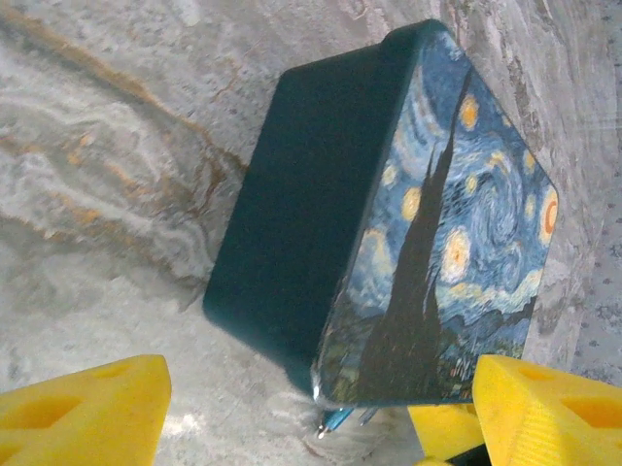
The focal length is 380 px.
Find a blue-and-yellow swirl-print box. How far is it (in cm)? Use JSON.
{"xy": [383, 254], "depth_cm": 11.9}
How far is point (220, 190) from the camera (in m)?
0.161
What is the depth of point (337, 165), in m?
0.126
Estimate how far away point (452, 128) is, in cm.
13.6
